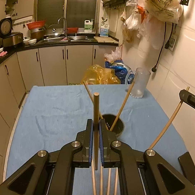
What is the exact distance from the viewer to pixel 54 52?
1.252 meters

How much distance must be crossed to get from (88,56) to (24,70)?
3.145ft

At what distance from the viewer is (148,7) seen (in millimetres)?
402

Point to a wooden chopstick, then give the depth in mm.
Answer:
(96, 107), 109 mm

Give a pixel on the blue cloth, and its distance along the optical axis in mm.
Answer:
(54, 110), 446 mm

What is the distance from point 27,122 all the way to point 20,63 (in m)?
1.303

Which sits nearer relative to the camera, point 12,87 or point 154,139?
point 154,139

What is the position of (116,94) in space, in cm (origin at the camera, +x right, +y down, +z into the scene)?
(9.9, -1.5, 57.8)

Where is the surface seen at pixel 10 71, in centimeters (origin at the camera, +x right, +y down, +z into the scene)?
(-107.7, -31.7, 101.0)

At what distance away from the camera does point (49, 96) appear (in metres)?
0.510

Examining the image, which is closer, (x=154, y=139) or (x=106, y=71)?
(x=154, y=139)

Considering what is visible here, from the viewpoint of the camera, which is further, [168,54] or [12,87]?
[12,87]

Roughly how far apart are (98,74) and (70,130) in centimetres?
51.9

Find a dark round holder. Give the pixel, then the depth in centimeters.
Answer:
(117,126), 32.8 centimeters

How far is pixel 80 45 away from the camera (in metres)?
1.268

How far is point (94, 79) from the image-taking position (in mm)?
848

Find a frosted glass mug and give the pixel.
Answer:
[139,84]

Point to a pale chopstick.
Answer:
(168, 125)

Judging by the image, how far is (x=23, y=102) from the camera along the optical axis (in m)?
1.394

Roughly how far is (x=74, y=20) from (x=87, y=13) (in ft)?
0.882

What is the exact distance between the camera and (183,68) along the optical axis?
0.461 meters

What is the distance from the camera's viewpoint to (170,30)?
47.8 cm
